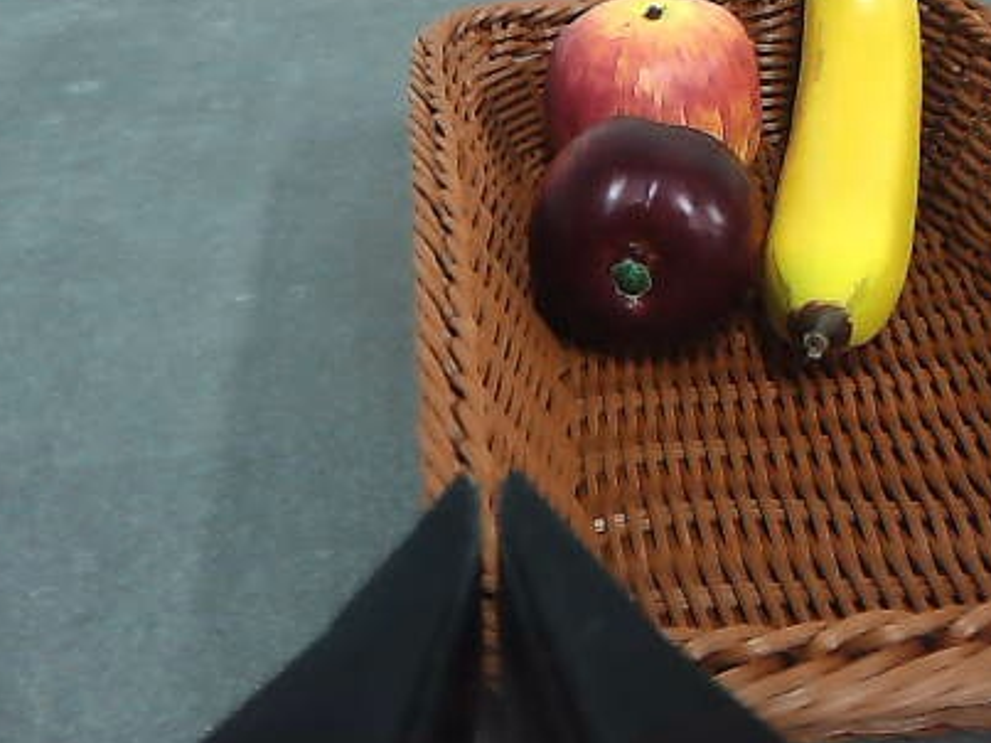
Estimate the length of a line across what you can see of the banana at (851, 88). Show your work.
Real size ≈ 3.7 cm
Opposite edges: (799, 81), (921, 98)
Apparent size = √((921 - 799)² + (98 - 81)²) = 123 px
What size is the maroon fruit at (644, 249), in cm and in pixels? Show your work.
Real size ≈ 6.3 cm
Opposite edges: (632, 351), (660, 124)
Apparent size = √((660 - 632)² + (351 - 124)²) = 229 px
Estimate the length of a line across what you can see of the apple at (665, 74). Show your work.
Real size ≈ 6.5 cm
Opposite edges: (550, 69), (758, 79)
Apparent size = √((758 - 550)² + (79 - 69)²) = 208 px
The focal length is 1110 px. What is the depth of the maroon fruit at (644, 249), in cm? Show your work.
Depth = focal length × real size / apparent size = 1110 × 6.3 / 229 = 30.5 cm
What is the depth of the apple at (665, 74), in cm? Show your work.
Depth = focal length × real size / apparent size = 1110 × 6.5 / 208 = 34.7 cm
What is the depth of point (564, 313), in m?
0.310
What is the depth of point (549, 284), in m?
0.308
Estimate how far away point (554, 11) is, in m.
0.405
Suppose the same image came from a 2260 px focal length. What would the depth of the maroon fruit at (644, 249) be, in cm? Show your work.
Depth = focal length × real size / apparent size = 2260 × 6.3 / 229 = 62.2 cm
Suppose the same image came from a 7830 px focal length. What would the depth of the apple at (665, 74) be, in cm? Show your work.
Depth = focal length × real size / apparent size = 7830 × 6.5 / 208 = 244.7 cm
